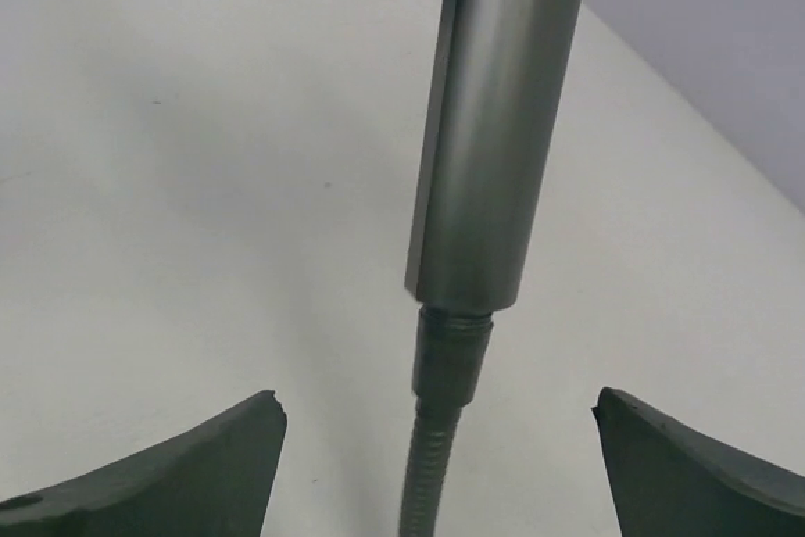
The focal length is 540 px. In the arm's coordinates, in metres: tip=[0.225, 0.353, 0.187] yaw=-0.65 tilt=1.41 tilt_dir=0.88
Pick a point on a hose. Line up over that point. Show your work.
Hose: at (451, 339)
Going straight down, the gripper lands at: (423, 430)
Gap right in the picture: about 0.002 m
Gap up in the picture: about 0.018 m
Picture right, in the arm's axes = (cos(yaw), sin(yaw)) = (cos(-0.65), sin(-0.65)) = (0.796, -0.605)
Picture up, in the arm's axes = (-sin(yaw), cos(yaw)) = (0.605, 0.796)
Move = gap right * picture right + gap up * picture up = 0.002 * (0.796, -0.605) + 0.018 * (0.605, 0.796) = (0.012, 0.013) m
Target = tip + move = (0.225, 0.353) + (0.012, 0.013) = (0.237, 0.366) m
Distance to move = sqrt(0.012^2 + 0.013^2) = 0.018 m
Already lined up (within 0.02 m)? 0.018 < 0.02, so yes
